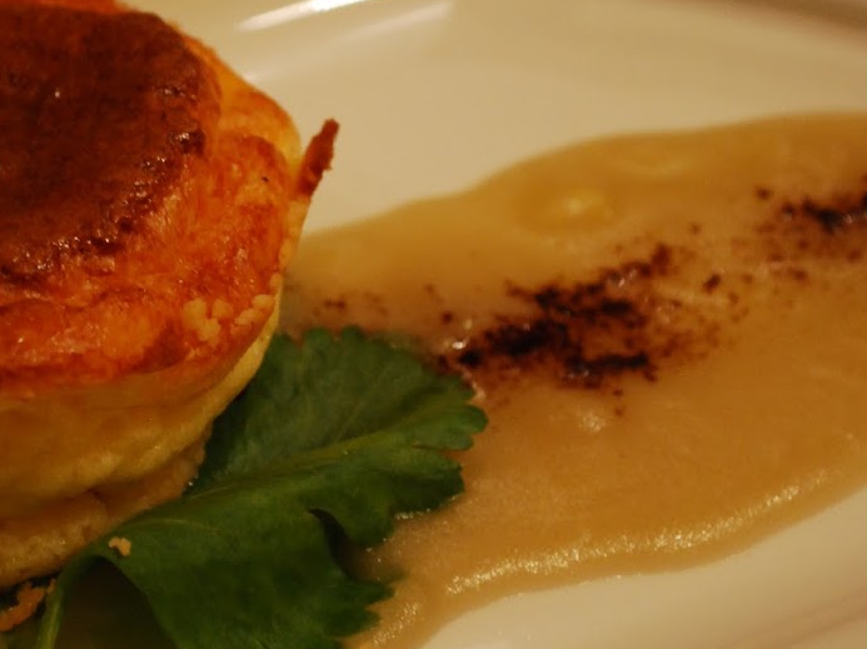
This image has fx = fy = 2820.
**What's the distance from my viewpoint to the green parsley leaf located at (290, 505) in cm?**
30.3

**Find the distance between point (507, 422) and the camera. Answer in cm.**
32.1

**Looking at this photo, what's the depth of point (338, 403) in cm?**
31.8

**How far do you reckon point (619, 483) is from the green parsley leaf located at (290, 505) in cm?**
3.9

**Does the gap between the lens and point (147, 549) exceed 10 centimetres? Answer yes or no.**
Yes

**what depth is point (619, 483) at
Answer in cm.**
31.5

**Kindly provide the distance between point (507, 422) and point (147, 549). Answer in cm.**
4.9

